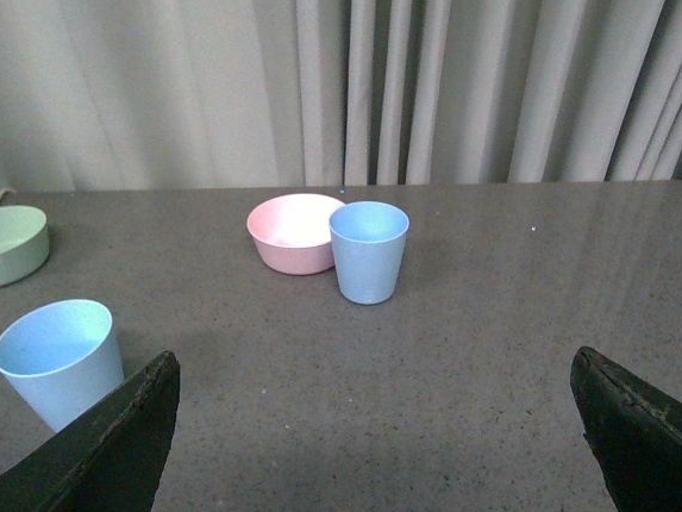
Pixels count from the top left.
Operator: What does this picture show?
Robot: Two light blue cups, a pink bowl-like container and a pale green container sit on a dark speckled surface in front of a pale grey curtain, with black gripper fingers at the lower edges.
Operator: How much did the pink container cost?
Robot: Can't tell from the photo.
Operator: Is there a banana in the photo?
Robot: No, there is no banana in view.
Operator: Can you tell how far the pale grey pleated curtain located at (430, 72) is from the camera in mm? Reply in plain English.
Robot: The distance from the camera to the pale grey pleated curtain located at (430, 72) is 606 mm.
